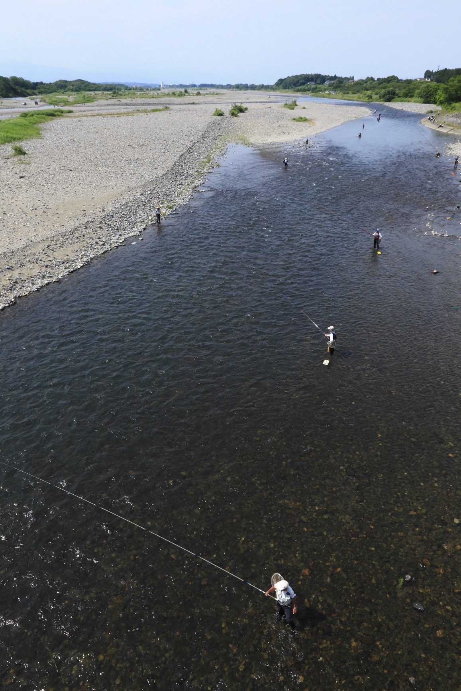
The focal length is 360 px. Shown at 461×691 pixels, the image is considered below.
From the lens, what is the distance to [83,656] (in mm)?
12047

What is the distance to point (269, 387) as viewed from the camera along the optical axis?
22.9m

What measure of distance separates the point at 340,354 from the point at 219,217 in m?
32.1

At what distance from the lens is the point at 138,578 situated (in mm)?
14047

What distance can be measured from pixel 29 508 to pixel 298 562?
12150 mm

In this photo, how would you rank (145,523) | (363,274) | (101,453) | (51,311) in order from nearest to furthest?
(145,523) → (101,453) → (51,311) → (363,274)

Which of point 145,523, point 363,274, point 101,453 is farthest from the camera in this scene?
point 363,274

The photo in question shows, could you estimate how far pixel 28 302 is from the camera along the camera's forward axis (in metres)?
30.8

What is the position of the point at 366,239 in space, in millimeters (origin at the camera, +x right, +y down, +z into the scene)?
(16511, -12855, 43781)

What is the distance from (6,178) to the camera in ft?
181

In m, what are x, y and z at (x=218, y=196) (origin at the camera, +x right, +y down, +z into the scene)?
(-2.02, -24.51, 59.03)

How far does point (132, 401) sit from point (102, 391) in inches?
85.8

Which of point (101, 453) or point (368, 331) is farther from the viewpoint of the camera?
point (368, 331)

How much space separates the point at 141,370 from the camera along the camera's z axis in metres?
24.1

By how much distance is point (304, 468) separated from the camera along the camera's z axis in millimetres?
18109

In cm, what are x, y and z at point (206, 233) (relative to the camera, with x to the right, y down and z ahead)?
(-296, -1417, 4534)

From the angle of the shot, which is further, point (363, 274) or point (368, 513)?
point (363, 274)

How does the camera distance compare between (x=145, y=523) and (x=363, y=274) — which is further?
(x=363, y=274)

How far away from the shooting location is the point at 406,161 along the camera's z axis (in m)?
79.1

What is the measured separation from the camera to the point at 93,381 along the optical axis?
23.2 meters

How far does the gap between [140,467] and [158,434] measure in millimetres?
2179

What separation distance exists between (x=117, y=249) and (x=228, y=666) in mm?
38351

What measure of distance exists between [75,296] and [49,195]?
88.5 ft
